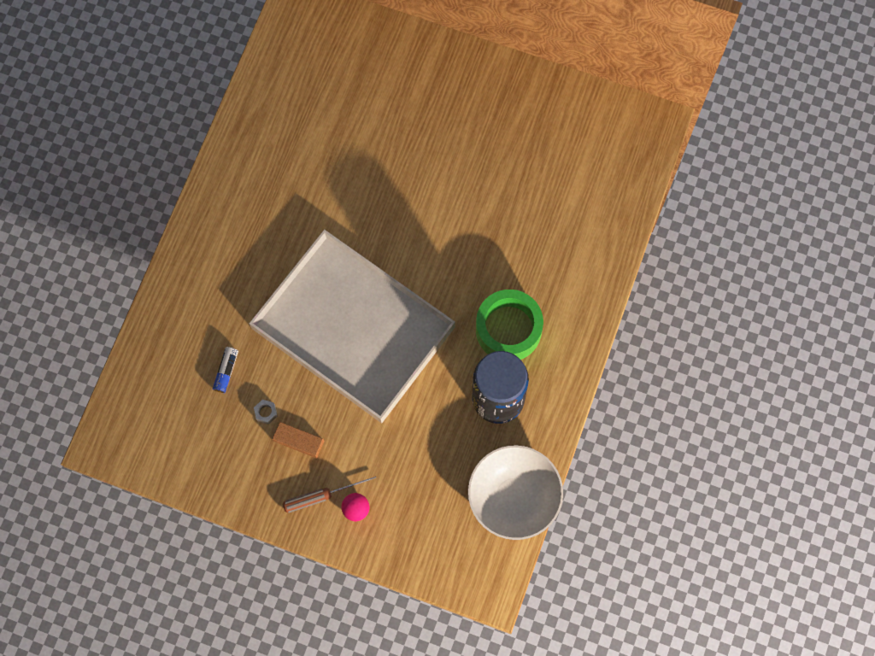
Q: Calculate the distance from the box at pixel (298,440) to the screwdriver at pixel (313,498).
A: 0.3 ft
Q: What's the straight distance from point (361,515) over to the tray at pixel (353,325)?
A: 1.0 ft
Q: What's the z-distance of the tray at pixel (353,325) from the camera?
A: 7.6 ft
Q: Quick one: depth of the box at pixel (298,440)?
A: 7.4 ft
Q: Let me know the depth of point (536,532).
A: 7.1 ft
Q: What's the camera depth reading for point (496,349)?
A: 7.4 ft
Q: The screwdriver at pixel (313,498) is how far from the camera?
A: 7.3 ft
